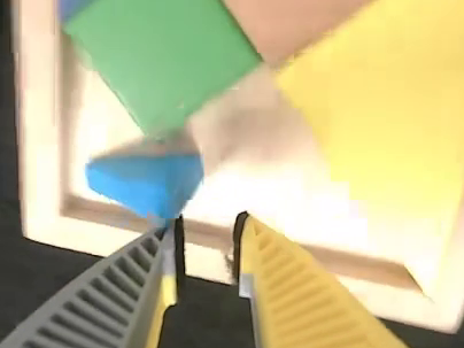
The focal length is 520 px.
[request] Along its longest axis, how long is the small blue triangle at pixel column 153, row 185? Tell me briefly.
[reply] I'd guess 30 mm.
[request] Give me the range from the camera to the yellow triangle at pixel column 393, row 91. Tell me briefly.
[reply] That's 127 mm.
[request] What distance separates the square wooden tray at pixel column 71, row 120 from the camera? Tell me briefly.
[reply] It's 147 mm away.
